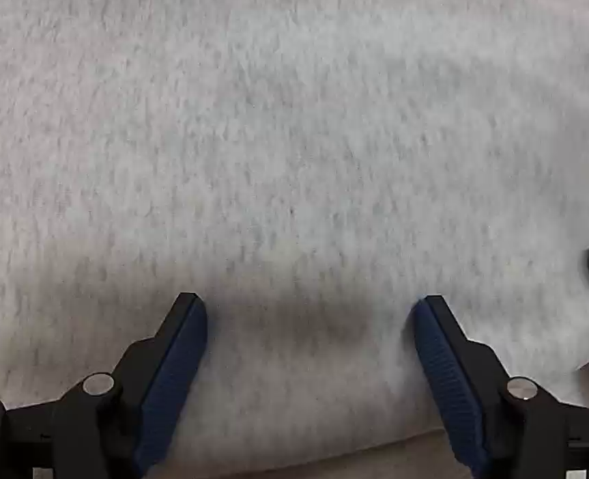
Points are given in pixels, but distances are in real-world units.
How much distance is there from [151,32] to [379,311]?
0.406 feet

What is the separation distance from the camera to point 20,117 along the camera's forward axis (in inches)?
4.68

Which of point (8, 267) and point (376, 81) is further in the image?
point (376, 81)

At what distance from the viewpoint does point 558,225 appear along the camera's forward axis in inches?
4.94

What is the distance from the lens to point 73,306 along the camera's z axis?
10.4 centimetres

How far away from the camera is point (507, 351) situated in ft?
0.372

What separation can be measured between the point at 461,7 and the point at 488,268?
111mm

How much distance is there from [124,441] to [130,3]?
15.3 centimetres

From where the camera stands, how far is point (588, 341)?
0.115 metres

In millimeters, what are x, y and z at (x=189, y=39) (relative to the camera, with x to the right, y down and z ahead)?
(-38, -71, 137)

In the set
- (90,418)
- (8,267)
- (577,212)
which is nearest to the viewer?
(90,418)

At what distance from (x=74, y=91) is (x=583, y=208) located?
185mm

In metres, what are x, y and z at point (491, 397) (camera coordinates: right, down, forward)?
(0.039, 0.032, 0.075)

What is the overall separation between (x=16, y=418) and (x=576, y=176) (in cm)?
18.2

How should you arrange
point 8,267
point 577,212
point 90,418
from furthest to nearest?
point 577,212, point 8,267, point 90,418

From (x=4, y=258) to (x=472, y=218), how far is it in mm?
142

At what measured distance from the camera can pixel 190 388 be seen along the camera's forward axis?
0.332ft

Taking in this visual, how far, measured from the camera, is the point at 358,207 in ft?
0.393

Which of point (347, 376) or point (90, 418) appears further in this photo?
point (347, 376)

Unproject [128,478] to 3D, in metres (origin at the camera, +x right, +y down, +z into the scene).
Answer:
(-0.030, 0.045, 0.065)

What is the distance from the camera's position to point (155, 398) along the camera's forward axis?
77mm

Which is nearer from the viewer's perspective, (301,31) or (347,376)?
(347,376)

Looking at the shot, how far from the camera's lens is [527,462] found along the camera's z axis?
5.6cm
